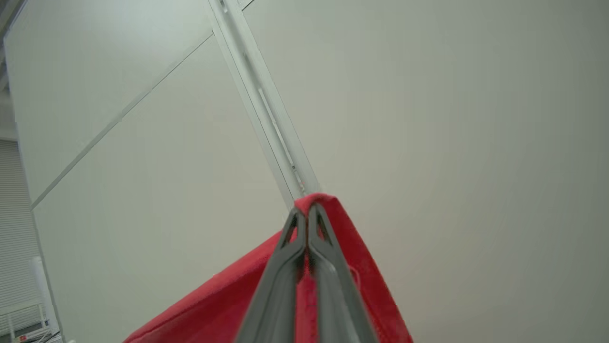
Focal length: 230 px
depth diff the point at (55, 84) - the point at (128, 13): 92 millimetres
the point at (441, 72) depth: 329 millimetres
point-to-point distance the point at (541, 12)–the point at (440, 228): 306 millimetres
more distant: the point at (363, 155) or the point at (440, 228): the point at (363, 155)
distance from camera to the point at (541, 12): 272 millimetres
